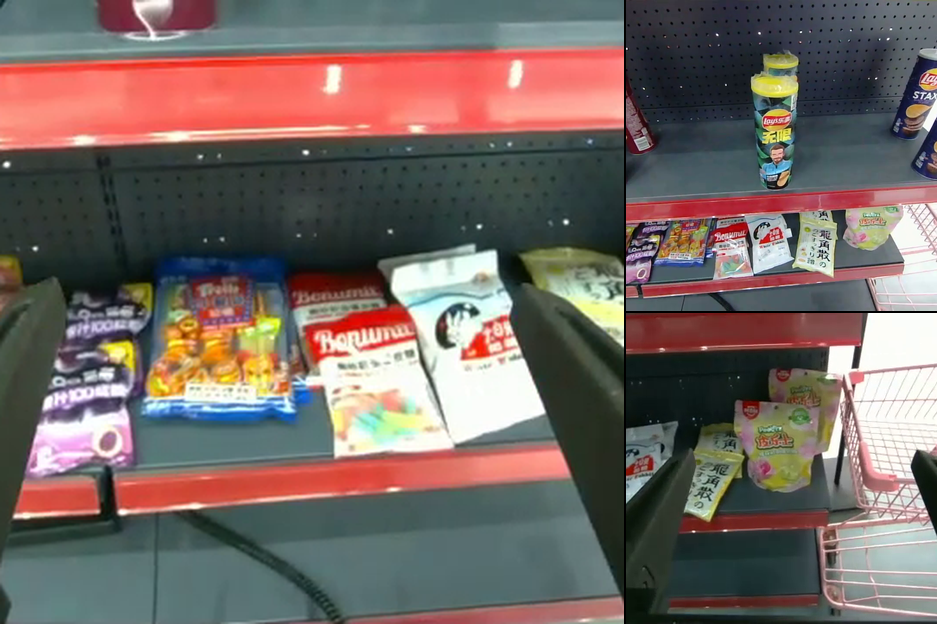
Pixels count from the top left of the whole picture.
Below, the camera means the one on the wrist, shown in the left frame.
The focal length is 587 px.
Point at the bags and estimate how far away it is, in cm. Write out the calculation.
Pixel: (212, 337)
Opposite edges: (151, 338), (289, 338)
Span in pixels = 289 - 151 = 138 px
Physical span ≈ 15.6 cm
Depth = focal length × physical span / span in pixels = 587 × 15.6 / 138 = 66.4 cm
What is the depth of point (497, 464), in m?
0.61
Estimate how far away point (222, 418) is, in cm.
61.5
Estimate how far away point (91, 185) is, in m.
0.67
